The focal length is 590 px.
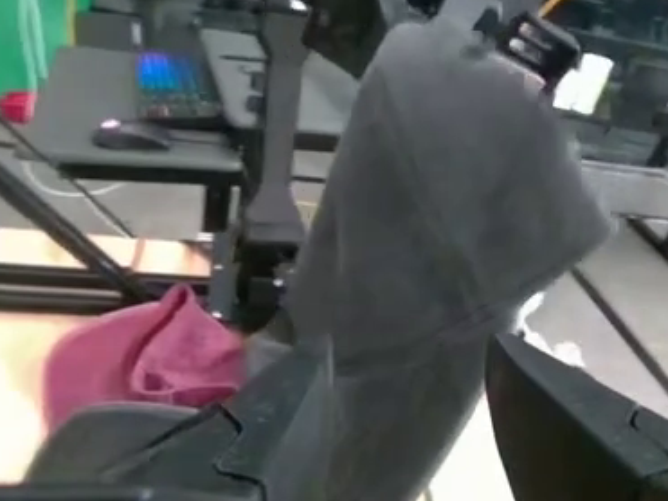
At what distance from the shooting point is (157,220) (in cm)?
265.0

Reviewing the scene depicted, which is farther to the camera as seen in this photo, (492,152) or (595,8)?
(595,8)

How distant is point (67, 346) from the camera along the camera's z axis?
2.056 ft

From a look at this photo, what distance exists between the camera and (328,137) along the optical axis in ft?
3.509

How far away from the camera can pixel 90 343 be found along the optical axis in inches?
25.01

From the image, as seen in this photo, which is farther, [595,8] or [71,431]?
[595,8]

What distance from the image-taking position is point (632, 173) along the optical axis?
14.004 feet

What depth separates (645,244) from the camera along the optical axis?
3.335 m

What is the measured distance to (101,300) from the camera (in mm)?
749

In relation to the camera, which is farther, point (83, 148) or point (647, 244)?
point (647, 244)

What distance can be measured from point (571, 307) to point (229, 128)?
2042mm

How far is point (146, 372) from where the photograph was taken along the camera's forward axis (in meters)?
0.638

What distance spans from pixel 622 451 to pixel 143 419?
1.785 ft

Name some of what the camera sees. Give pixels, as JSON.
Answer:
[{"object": "hat", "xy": [451, 200]}]

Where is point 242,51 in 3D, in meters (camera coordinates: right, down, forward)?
(-0.212, -0.462, 1.371)

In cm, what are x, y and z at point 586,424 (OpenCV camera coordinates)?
(3.0, 2.1, 6.8)

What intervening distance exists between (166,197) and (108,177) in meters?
1.879

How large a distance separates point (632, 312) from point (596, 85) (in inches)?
41.57
